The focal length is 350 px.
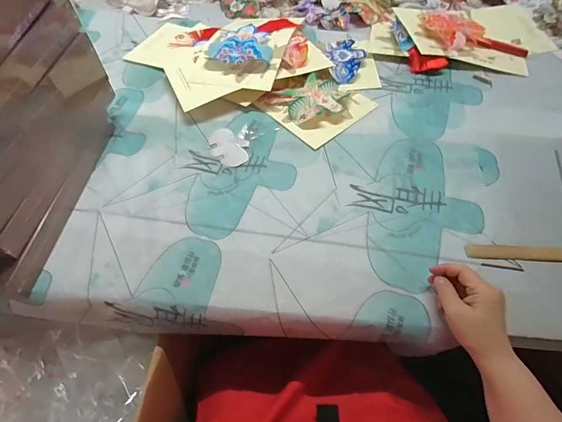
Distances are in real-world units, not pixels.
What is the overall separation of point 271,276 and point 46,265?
0.35 metres

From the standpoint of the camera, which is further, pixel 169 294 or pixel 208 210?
pixel 208 210

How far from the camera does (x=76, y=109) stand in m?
0.56

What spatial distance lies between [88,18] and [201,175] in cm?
66.2

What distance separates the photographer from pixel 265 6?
90.7cm

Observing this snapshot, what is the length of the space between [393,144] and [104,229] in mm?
510

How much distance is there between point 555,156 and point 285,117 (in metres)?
0.46

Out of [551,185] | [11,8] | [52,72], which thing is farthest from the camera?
[551,185]

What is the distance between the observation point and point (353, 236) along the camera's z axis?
529mm

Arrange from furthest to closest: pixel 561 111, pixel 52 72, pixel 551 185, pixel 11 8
pixel 561 111 → pixel 551 185 → pixel 52 72 → pixel 11 8

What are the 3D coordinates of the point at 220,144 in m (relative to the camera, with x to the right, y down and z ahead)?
(-0.113, -0.122, 0.642)

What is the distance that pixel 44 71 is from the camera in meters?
0.50

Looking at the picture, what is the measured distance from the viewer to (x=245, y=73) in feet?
2.24

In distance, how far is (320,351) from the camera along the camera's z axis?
2.058 feet

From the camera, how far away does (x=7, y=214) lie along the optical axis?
17.94 inches

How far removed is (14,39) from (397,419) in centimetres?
74.3

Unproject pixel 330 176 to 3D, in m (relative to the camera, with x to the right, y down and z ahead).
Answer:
(0.082, -0.057, 0.595)

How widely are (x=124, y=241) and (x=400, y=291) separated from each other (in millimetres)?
413

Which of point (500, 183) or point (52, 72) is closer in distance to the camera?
point (52, 72)

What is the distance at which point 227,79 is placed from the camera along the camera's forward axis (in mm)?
678

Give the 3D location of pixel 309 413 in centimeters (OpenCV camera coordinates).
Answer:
(4.1, 29.9, 52.1)

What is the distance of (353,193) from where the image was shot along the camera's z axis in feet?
1.89
